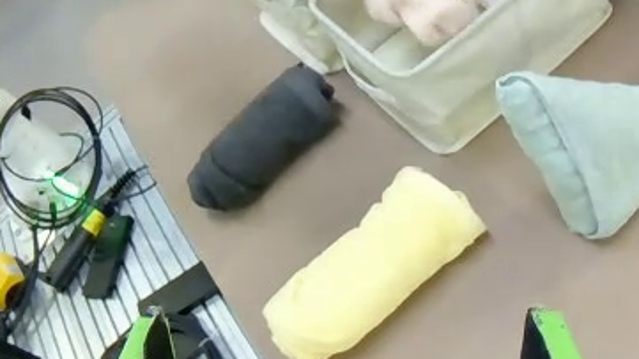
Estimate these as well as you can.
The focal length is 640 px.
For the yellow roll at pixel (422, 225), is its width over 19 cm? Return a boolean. False
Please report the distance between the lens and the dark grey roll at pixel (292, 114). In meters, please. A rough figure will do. Close to 0.75 m.
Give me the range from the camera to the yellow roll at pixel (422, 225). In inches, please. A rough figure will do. Roughly 23 in from the viewpoint.
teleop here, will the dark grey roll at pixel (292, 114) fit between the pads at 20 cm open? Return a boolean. True
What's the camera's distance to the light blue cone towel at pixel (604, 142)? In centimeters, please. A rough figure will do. The camera is 50 cm from the light blue cone towel at pixel (604, 142).
